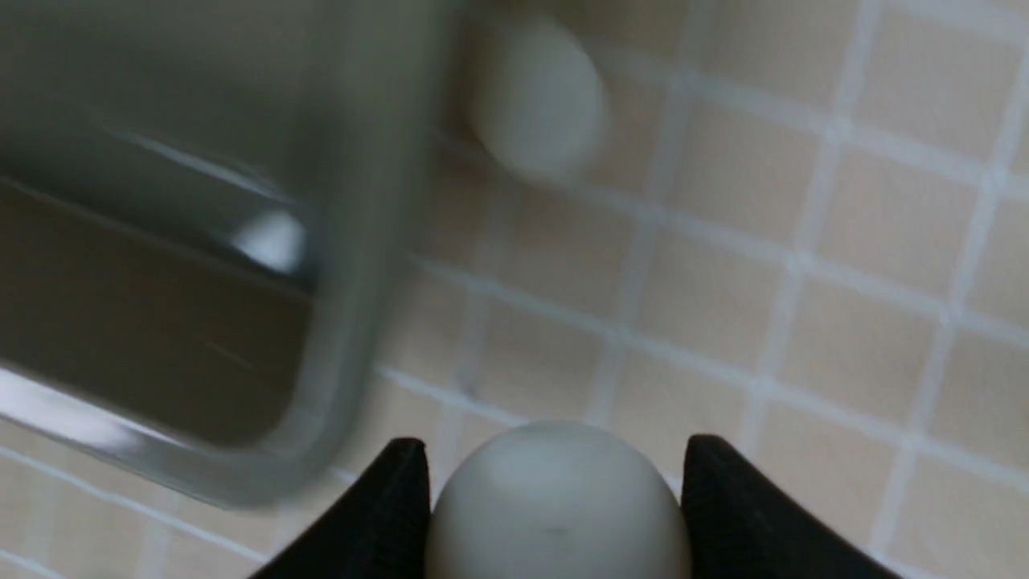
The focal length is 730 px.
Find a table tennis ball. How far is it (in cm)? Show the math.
Pixel: (555, 507)
Edges: (438, 500), (674, 500)
Size in pixels = 674 - 438 = 236 px
True size: about 3.5 cm
Depth = focal length * true size / size in pixels = 730 * 3.5 / 236 = 10.8 cm
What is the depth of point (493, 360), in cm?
24.7
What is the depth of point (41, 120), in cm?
25.7
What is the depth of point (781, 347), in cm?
23.4
